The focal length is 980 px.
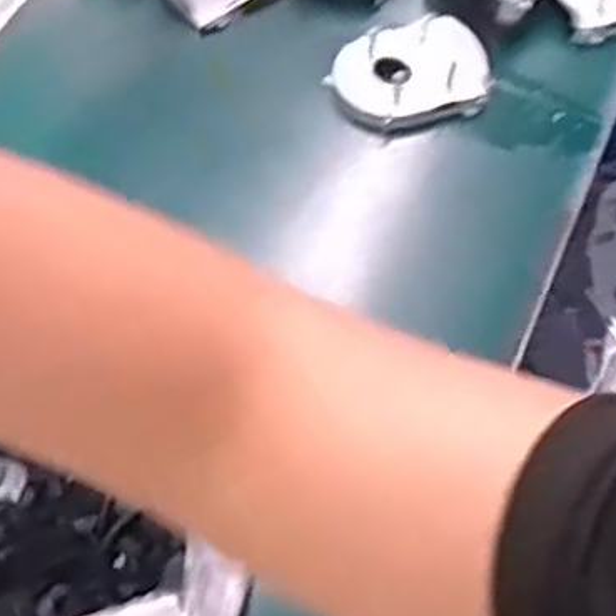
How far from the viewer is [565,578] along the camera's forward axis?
0.19m

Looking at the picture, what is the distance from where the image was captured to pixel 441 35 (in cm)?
56.7

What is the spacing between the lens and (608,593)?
18.8 centimetres

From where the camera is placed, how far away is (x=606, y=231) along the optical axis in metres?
0.84

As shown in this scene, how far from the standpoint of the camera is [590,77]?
591mm

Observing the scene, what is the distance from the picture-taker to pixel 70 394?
9.99 inches

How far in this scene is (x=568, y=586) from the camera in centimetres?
19.1

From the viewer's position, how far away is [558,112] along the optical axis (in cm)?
57.1
